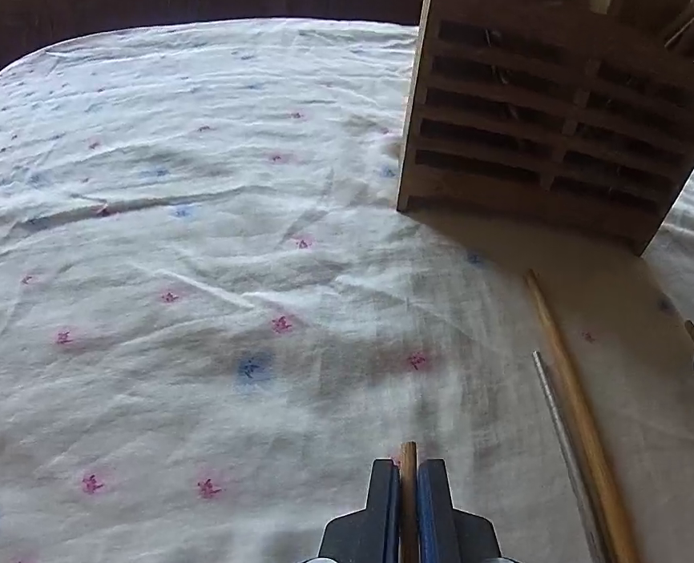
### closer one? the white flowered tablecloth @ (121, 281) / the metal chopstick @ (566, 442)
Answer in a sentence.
In the comparison between the white flowered tablecloth @ (121, 281) and the metal chopstick @ (566, 442), the closer to the camera is the metal chopstick.

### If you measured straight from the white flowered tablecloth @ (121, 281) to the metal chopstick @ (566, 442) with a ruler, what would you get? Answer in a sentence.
The 3D distance between the white flowered tablecloth @ (121, 281) and the metal chopstick @ (566, 442) comes to 18.0 cm.

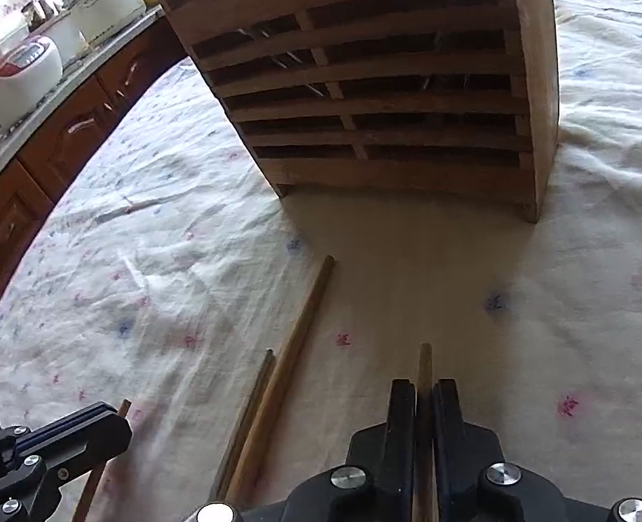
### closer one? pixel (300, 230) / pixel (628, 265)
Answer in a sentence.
In the comparison between pixel (300, 230) and pixel (628, 265), the closer to the camera is pixel (628, 265).

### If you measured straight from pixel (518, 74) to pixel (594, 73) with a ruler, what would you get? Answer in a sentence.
The 3D distance between pixel (518, 74) and pixel (594, 73) comes to 14.0 cm.

